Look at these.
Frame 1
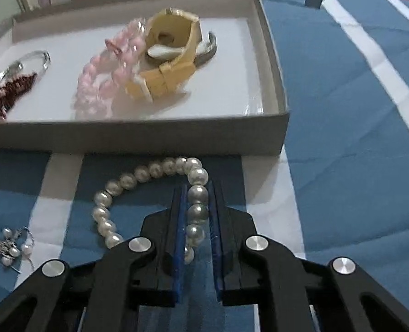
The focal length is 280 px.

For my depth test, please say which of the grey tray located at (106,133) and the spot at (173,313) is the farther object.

The grey tray located at (106,133)

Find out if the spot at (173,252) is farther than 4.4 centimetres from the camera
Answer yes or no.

Yes

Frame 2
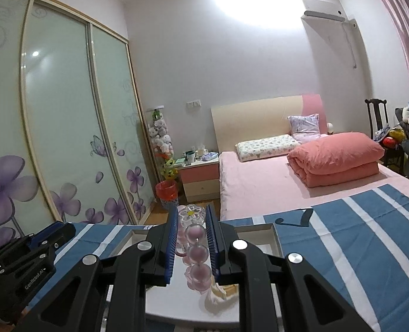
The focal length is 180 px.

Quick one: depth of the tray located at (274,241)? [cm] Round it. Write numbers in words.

Thirty-one centimetres

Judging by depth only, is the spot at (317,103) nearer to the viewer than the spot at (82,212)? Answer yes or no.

No

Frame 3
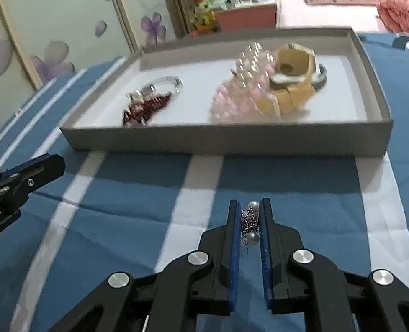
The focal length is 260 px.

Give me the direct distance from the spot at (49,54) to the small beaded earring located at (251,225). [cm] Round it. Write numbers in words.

One hundred twenty-three centimetres

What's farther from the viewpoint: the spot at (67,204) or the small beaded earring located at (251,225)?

The spot at (67,204)

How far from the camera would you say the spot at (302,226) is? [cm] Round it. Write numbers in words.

Fifteen centimetres

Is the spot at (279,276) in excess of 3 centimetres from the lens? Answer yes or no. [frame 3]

Yes

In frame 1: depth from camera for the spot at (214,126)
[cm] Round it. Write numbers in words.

Fifteen centimetres

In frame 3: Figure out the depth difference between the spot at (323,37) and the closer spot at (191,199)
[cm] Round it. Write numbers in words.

Nine centimetres

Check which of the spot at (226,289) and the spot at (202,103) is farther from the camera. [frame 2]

The spot at (202,103)

